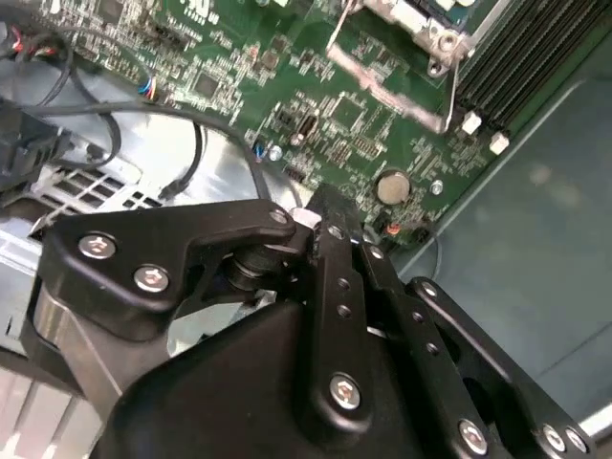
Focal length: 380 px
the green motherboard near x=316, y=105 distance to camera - 8 inches
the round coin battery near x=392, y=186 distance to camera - 9 inches
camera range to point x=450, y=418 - 3 inches
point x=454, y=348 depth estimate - 4 inches
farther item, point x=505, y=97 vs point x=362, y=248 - Point x=505, y=97
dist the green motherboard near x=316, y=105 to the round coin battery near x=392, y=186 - 3 inches
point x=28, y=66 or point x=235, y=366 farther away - Point x=28, y=66
